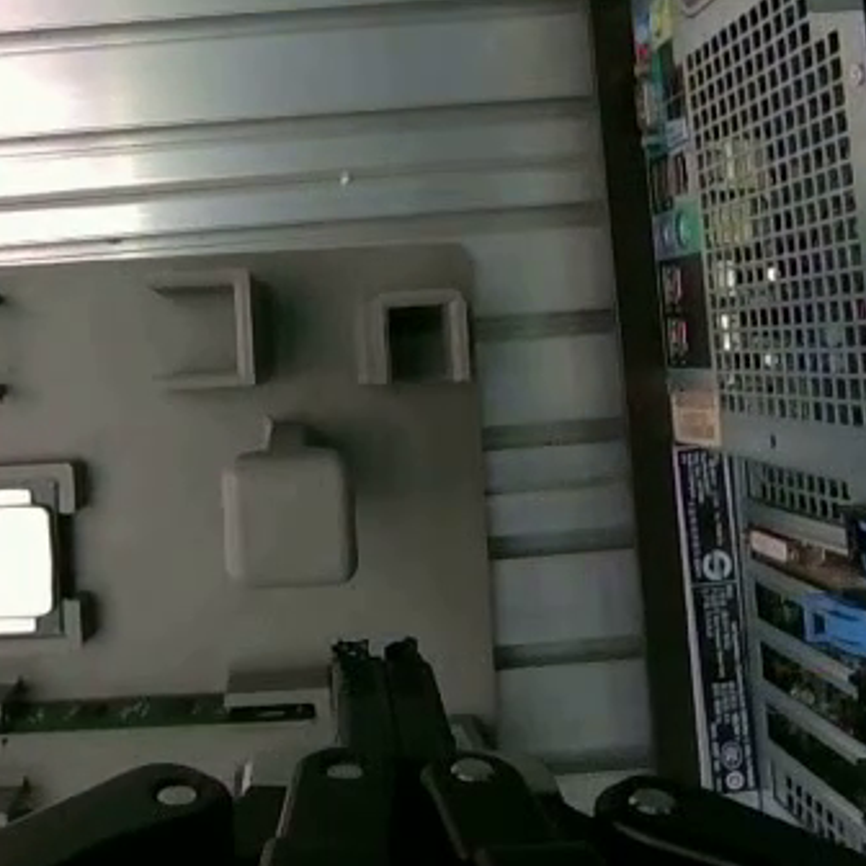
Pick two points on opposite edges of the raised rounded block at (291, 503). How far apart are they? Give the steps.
Real size ≈ 2.8 cm
Endpoints: (222, 507), (351, 501)
Size in pixels = √((351 - 222)² + (507 - 501)²) = 129 px
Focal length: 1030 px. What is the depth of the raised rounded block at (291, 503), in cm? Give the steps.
Distance from the camera = focal length × real size / size in pixels = 1030 × 2.8 / 129 = 22.4 cm
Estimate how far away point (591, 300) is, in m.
0.370
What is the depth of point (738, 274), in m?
0.293
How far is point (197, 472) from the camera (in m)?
0.363
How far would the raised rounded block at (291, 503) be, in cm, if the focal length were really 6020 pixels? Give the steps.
Distance from the camera = focal length × real size / size in pixels = 6020 × 2.8 / 129 = 130.7 cm
